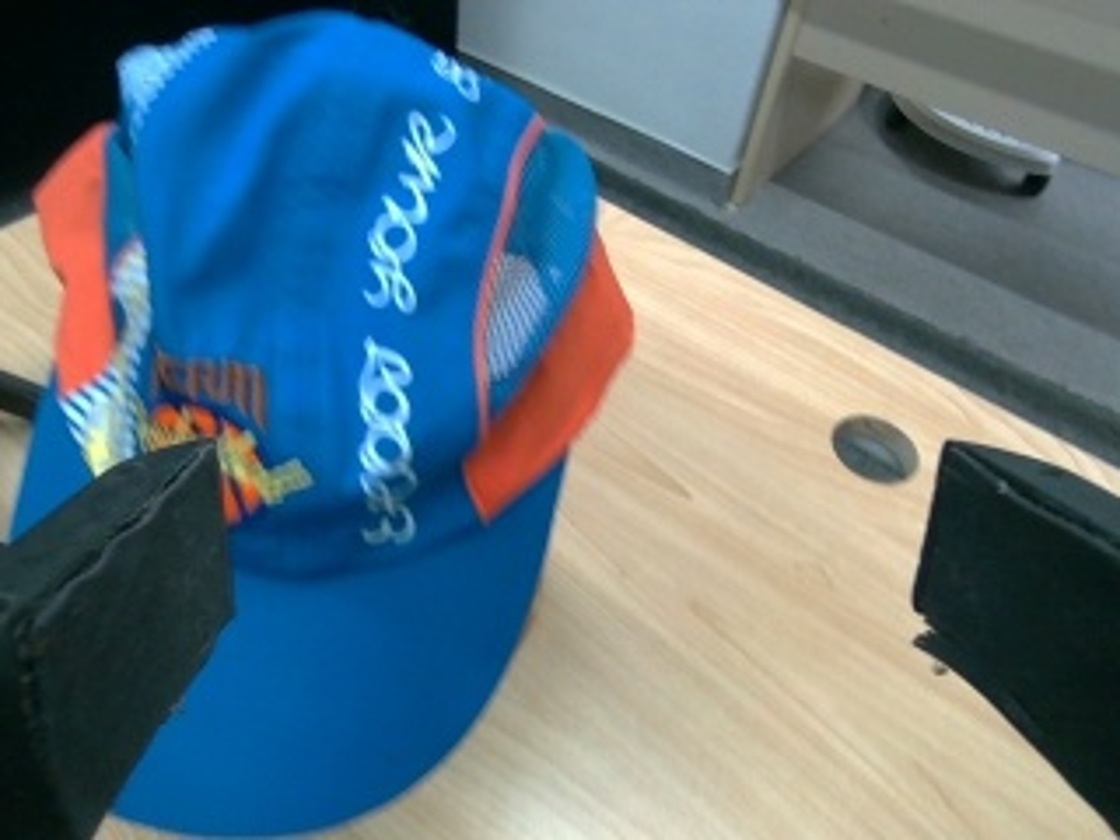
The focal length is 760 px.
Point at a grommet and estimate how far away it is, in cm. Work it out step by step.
Position in the image: (876, 449)
Edge pixels: (844, 419), (906, 480)
Span in the image = √((906 - 844)² + (480 - 419)²) = 87 px
Actual span ≈ 4.9 cm
Distance = focal length × actual span / span in the image = 760 × 4.9 / 87 = 42.8 cm
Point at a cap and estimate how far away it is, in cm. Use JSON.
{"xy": [344, 351], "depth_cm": 17.5}
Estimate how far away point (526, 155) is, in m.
0.20
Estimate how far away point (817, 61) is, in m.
1.34
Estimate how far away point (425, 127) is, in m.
0.18
